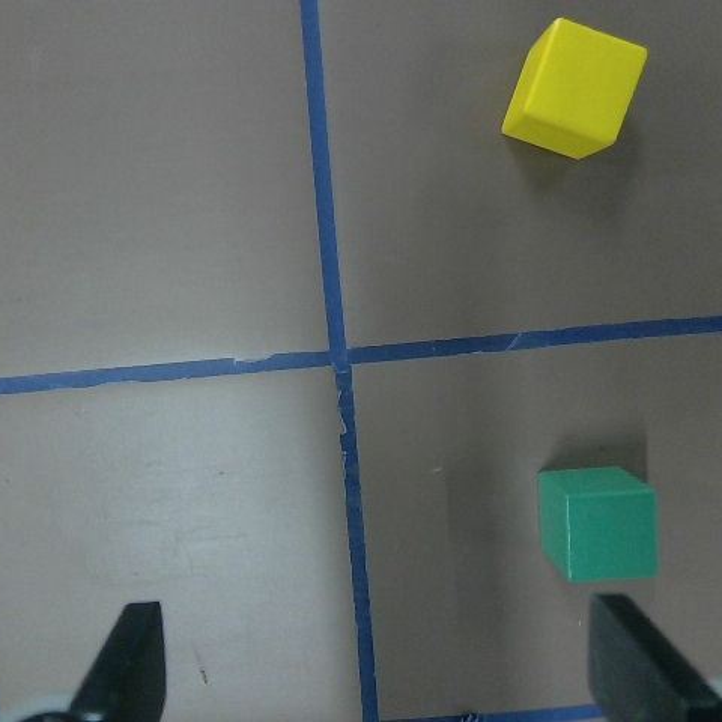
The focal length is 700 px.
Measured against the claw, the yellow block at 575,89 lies right.
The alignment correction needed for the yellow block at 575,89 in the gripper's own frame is 4.5 inches right and 6.7 inches up.
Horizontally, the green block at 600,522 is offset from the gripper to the right.
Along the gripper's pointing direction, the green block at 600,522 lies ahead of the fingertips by 8.2 inches.
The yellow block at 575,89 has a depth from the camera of 13.6 inches.
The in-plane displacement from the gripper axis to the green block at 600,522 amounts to 5.4 inches right and 2.0 inches down.
